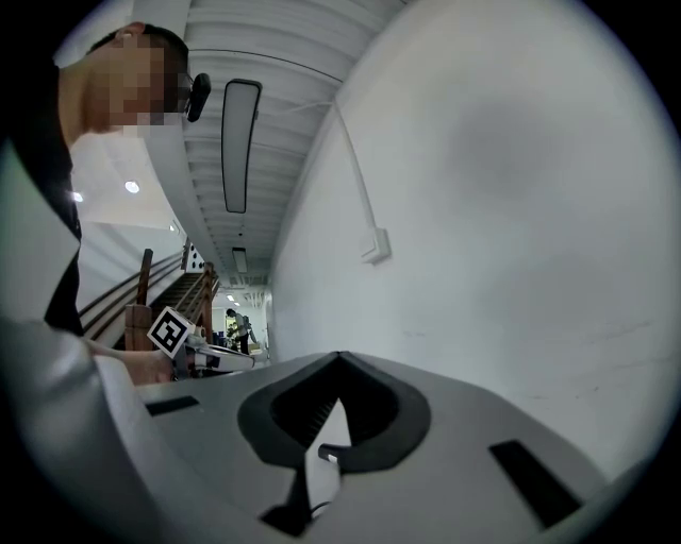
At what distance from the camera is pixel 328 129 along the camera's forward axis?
0.864 meters

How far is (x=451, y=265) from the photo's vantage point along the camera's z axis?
0.971ft

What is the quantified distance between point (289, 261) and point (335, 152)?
3.637 feet

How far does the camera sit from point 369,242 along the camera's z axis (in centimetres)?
46.2

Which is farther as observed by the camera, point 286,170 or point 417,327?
point 286,170

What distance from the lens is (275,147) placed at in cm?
112.3

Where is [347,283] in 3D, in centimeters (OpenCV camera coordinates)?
(2.3, 5.1, 64.5)

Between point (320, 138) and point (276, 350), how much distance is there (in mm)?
3103

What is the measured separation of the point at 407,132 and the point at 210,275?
10.532 ft

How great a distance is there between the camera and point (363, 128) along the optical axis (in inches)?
21.69

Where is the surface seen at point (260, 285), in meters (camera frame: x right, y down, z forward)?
(-2.209, 0.401, 4.062)

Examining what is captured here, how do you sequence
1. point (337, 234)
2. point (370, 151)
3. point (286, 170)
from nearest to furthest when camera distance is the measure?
point (370, 151) < point (337, 234) < point (286, 170)

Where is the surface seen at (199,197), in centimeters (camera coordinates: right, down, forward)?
(-159.8, -82.7, 135.8)

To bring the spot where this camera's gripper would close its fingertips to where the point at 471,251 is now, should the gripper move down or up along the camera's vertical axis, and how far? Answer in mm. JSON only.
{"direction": "up", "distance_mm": 90}

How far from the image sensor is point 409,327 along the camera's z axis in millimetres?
383

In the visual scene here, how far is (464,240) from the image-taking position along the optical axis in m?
0.272

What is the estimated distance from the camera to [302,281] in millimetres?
1182

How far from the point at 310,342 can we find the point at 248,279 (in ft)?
11.888

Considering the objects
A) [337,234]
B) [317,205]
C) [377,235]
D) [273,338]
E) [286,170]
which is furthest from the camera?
[273,338]

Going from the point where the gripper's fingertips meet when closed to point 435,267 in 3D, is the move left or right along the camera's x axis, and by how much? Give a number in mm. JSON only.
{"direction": "right", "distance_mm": 216}

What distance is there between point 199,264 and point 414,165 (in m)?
6.526

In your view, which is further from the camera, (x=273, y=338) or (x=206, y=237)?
(x=273, y=338)

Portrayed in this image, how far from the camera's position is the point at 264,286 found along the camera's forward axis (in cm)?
412.3

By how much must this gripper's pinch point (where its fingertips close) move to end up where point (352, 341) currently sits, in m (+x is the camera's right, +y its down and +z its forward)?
(0.050, 0.229, 0.496)

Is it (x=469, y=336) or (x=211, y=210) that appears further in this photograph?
(x=211, y=210)

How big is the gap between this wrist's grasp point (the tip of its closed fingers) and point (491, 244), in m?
0.317

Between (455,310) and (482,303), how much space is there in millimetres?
57
